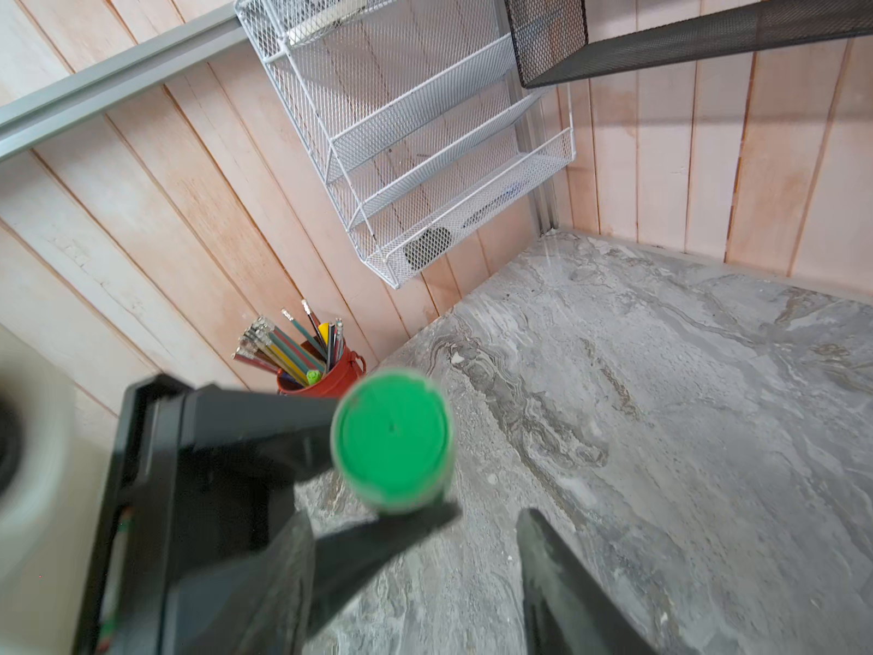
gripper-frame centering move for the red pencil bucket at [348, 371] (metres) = 0.090 to the left and 0.160 down
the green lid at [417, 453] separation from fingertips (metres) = 0.019
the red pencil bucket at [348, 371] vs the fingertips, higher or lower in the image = higher
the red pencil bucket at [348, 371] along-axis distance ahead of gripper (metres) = 0.310
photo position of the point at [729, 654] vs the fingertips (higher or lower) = lower
